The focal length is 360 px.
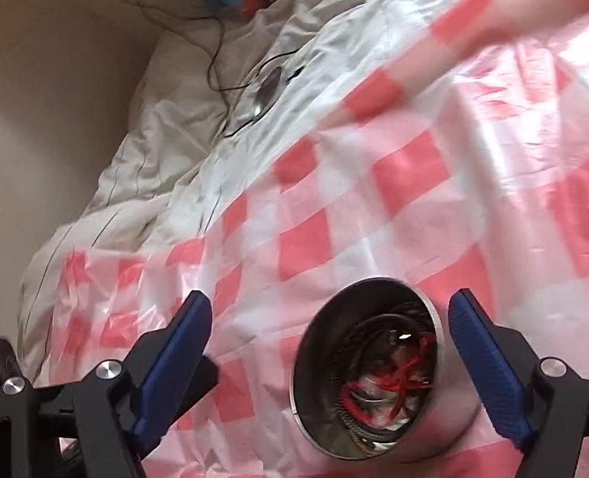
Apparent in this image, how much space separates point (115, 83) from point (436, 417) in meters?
1.17

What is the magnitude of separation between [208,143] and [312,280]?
0.54m

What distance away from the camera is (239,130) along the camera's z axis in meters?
0.63

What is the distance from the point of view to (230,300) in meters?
0.36

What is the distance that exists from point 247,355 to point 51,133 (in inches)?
34.12

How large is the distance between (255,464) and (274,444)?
43 mm

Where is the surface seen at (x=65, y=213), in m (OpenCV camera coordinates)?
(-0.576, -0.048, 0.780)

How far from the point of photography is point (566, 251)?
0.13 m

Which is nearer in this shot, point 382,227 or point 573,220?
point 573,220

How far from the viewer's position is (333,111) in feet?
1.13

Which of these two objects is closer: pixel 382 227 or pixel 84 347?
pixel 382 227

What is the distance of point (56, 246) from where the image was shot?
49.7 centimetres

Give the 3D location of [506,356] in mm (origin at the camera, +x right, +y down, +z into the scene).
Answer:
(53, 32, 78)

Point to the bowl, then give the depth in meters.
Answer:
(425,442), 0.138 meters

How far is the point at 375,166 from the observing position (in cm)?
28.3

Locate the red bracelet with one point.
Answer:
(404,377)

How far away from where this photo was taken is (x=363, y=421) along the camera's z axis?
181 mm

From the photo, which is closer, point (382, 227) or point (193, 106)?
point (382, 227)

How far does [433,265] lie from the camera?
0.21 metres
